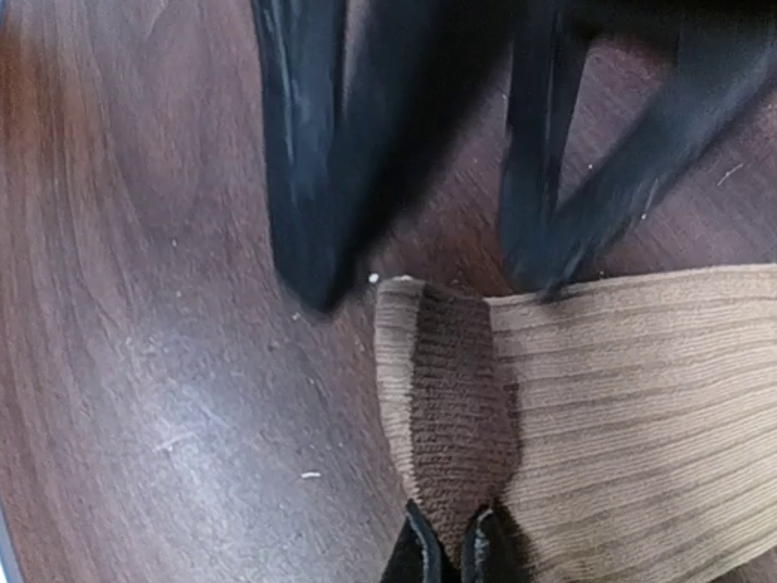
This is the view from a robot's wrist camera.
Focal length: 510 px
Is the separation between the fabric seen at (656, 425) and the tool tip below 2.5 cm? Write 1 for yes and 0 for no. 0
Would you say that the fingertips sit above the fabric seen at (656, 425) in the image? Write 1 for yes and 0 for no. 0
